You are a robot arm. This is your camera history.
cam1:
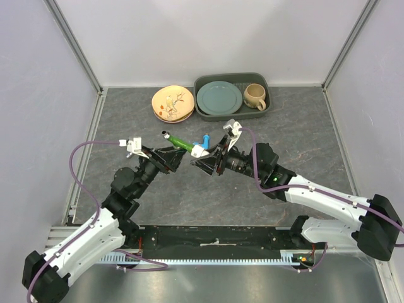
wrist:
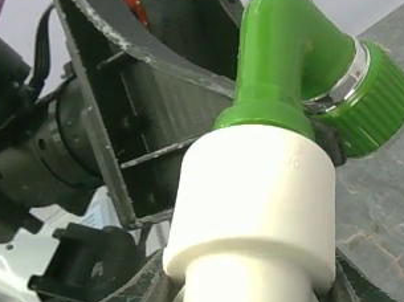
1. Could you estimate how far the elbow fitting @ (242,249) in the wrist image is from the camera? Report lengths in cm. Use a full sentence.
The distance between the lens and the elbow fitting @ (242,249) in the wrist image is 10.5 centimeters.
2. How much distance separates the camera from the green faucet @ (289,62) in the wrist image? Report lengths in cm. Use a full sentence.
In camera coordinates, the green faucet @ (289,62) in the wrist image has a depth of 14.1 centimeters.
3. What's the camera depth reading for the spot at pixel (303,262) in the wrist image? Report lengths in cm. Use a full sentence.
The distance from the camera to the spot at pixel (303,262) in the wrist image is 10.7 centimeters.
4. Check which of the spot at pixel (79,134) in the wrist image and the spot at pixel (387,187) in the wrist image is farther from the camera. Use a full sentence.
Ranking the spot at pixel (79,134) in the wrist image and the spot at pixel (387,187) in the wrist image by depth, the farther comes out as the spot at pixel (387,187) in the wrist image.
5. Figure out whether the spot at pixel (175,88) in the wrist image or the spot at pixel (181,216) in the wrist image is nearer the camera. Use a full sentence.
The spot at pixel (181,216) in the wrist image and the spot at pixel (175,88) in the wrist image differ in depth, and the closer of them is the spot at pixel (181,216) in the wrist image.
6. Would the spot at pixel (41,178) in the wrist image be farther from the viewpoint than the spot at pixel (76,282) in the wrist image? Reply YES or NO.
NO
